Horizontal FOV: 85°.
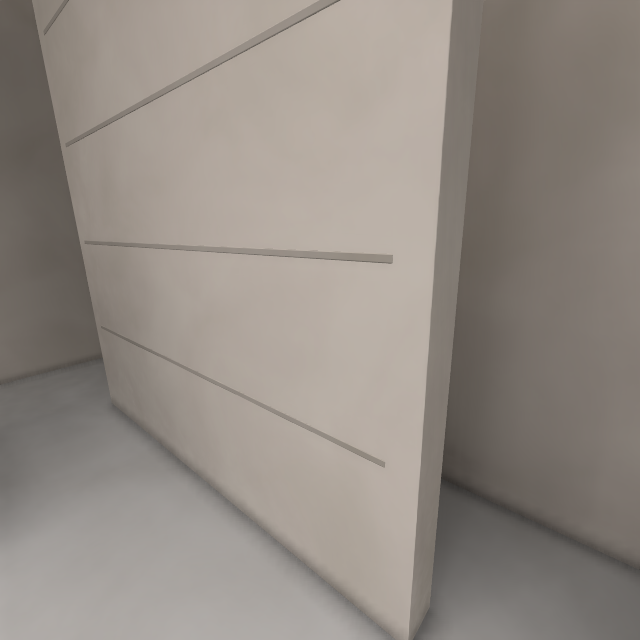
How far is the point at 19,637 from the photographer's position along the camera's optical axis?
0.551 metres

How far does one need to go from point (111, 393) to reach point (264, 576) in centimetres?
92.7

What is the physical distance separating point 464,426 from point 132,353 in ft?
3.066

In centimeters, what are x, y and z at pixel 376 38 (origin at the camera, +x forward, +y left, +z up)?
(35.9, -5.9, 29.2)

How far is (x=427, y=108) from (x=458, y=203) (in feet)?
0.347

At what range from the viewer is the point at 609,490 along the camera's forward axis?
64.3 cm

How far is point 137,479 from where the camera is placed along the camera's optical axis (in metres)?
0.892

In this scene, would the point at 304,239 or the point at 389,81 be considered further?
the point at 304,239

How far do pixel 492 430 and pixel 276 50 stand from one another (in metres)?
0.801

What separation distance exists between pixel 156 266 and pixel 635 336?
3.096ft

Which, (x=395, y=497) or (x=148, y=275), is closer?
(x=395, y=497)

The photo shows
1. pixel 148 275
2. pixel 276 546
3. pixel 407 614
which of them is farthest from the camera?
pixel 148 275

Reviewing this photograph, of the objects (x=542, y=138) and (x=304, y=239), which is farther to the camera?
(x=542, y=138)

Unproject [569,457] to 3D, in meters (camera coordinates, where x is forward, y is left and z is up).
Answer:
(0.674, -0.487, -0.269)

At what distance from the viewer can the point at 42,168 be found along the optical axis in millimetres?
1449

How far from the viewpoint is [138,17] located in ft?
2.081

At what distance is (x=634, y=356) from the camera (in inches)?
22.77

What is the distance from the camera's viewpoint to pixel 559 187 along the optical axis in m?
0.596

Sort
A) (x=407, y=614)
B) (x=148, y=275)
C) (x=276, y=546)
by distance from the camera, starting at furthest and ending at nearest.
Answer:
(x=148, y=275) > (x=276, y=546) > (x=407, y=614)

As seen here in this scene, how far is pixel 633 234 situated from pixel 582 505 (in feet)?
1.694

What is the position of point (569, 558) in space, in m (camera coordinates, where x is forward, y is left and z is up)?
(0.662, -0.478, -0.457)

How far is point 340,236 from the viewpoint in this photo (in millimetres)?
442

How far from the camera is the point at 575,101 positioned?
559 mm
